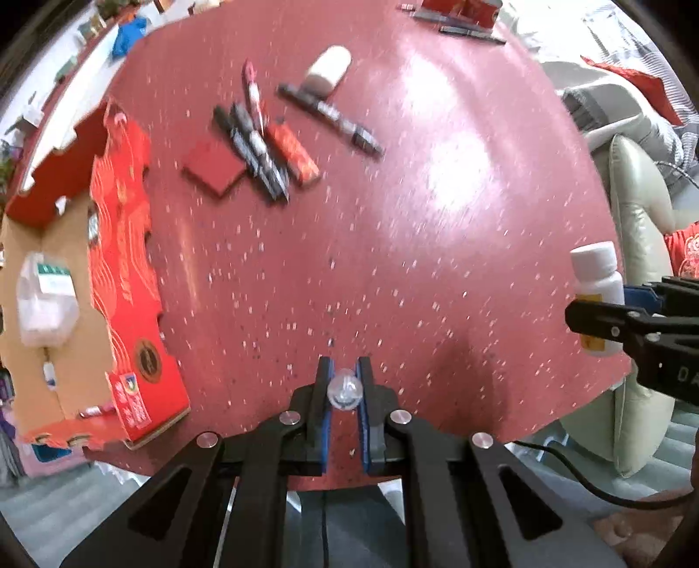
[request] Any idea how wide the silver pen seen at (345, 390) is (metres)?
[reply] 0.012m
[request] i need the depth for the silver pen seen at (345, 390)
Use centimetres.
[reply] 8.3cm
